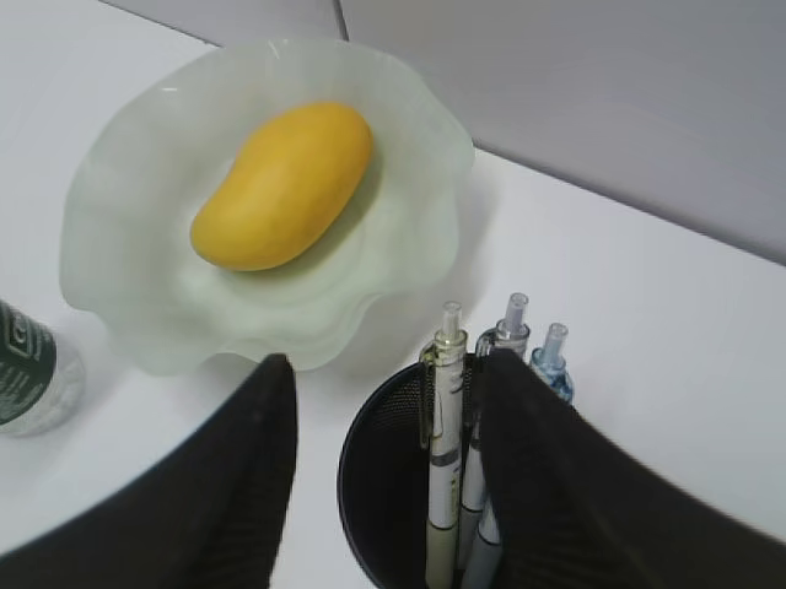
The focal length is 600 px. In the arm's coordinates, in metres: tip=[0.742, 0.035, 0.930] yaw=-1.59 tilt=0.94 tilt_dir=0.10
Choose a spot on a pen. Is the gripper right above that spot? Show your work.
Pen: pixel (446, 352)
Going straight down, the gripper lands at: (429, 482)
Offset right in the image ~ 0.009 m
Offset up in the image ~ 0.030 m
Image right, in the arm's axes = (cos(yaw), sin(yaw)) = (cos(-1.59), sin(-1.59)) = (-0.019, -1.000)
Image up, in the arm's axes = (-sin(yaw), cos(yaw)) = (1.000, -0.019)
Move = offset right * image right + offset up * image up = 0.009 * (-0.019, -1.000) + 0.030 * (1.000, -0.019) = (0.030, -0.010) m
Goal = tip + move = (0.742, 0.035) + (0.030, -0.010) = (0.772, 0.025) m
Length of the move = sqrt(0.030**2 + (-0.010)**2) = 0.032 m
Lined up (within 0.02 m)? 0.032 >= 0.02, so no
